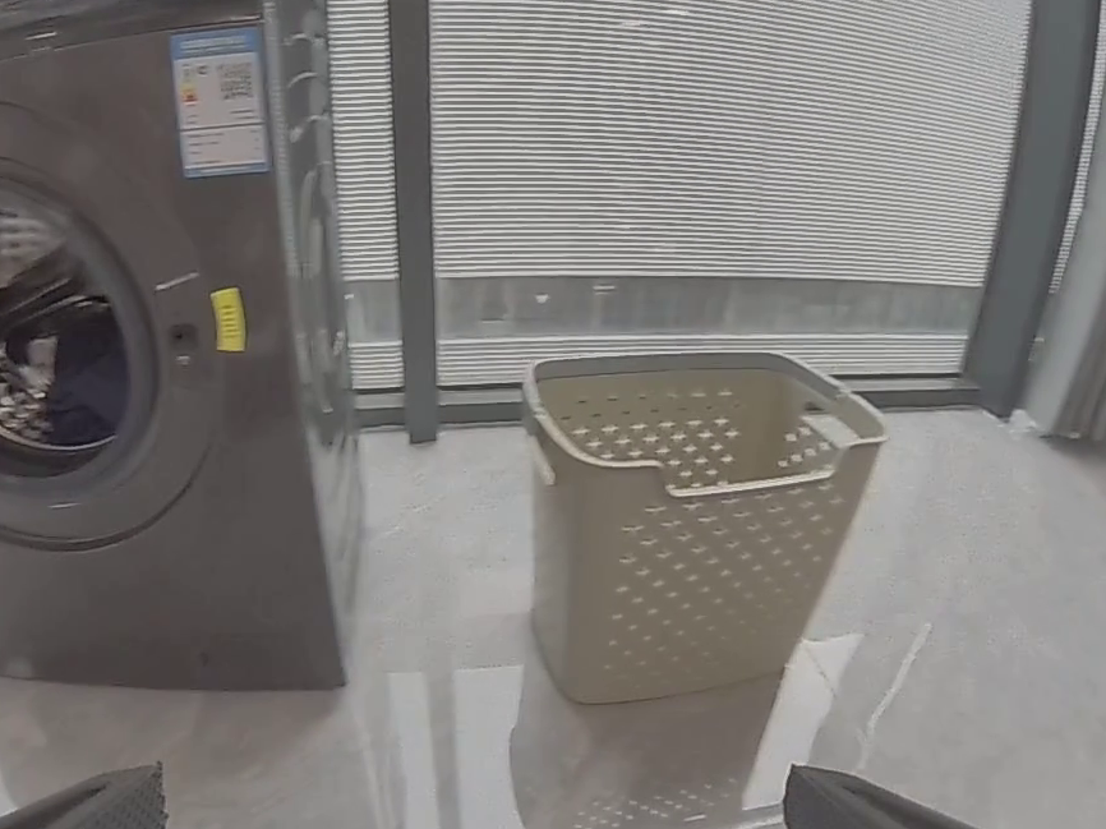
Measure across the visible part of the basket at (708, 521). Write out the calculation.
True size ≈ 42.2 cm
Edge pixels: (702, 352), (714, 689)
Size in pixels = √((714 - 702)² + (689 - 352)²) = 337 px
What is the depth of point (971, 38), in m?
1.087
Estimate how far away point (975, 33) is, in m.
1.082
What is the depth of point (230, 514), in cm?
63.1
